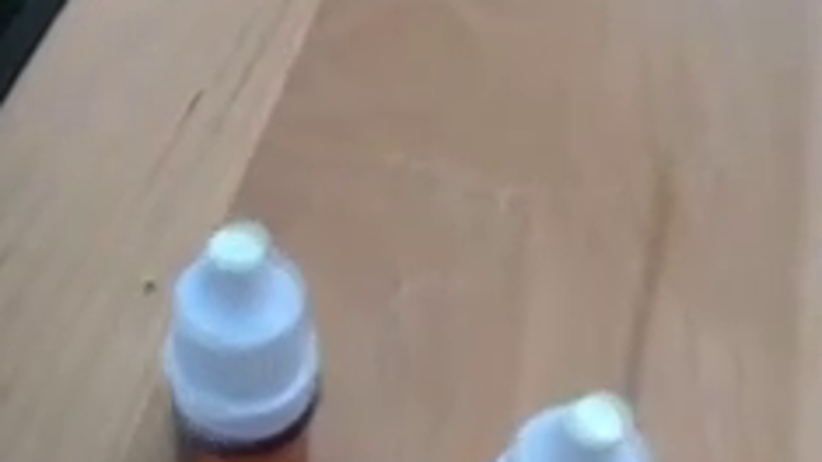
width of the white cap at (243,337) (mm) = 15
